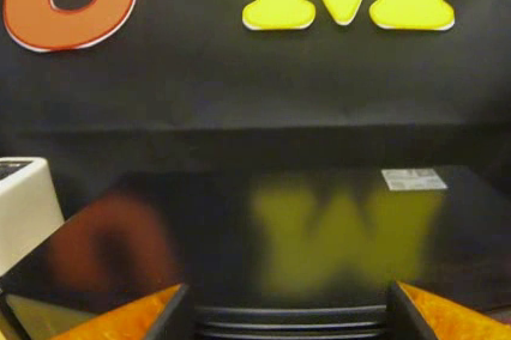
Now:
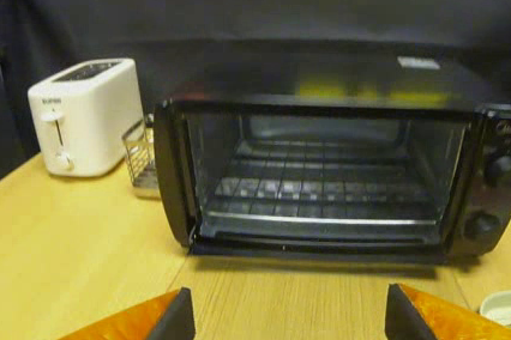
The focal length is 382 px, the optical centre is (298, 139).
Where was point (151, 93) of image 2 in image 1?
[76, 196]
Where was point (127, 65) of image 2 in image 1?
[37, 167]
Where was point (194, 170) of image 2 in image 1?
out of view
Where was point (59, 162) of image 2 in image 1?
out of view
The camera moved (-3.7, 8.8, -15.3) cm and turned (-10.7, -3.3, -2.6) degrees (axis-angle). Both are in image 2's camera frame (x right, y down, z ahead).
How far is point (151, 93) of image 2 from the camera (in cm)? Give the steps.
Same point in image 1: (76, 196)
Lens distortion: too large to triangulate
Depth ≈ 74.5 cm
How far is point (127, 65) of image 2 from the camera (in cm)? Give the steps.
Same point in image 1: (37, 167)
Lens distortion: too large to triangulate
Depth ≈ 60.2 cm
